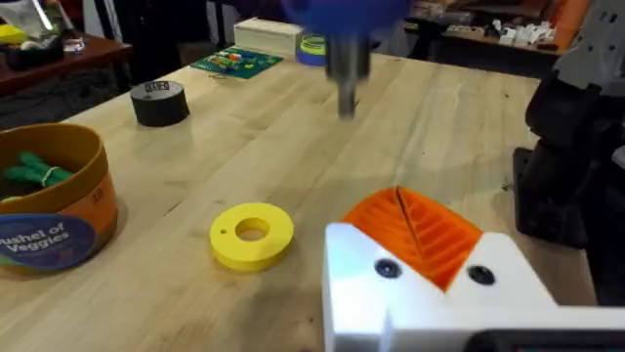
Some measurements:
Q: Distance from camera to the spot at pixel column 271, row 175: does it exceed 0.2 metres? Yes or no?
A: Yes.
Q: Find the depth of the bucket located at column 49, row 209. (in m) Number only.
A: 0.301
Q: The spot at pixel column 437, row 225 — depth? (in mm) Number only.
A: 138
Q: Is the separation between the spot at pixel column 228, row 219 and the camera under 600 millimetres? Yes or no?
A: Yes.
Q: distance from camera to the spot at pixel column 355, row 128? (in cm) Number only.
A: 60.6
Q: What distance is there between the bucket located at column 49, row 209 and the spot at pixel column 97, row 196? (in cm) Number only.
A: 4.3
